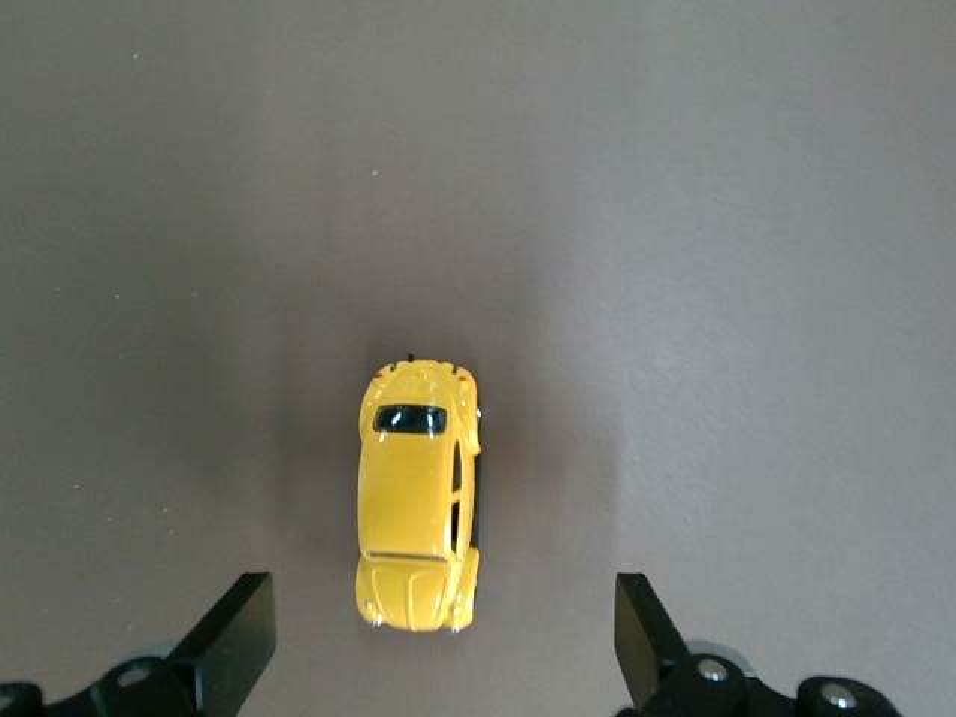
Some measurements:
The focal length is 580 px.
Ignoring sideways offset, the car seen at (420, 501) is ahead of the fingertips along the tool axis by 38 millimeters.
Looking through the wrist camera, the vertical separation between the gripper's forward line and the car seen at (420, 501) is 12 millimeters up.
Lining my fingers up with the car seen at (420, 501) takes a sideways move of 11 millimeters to the left.
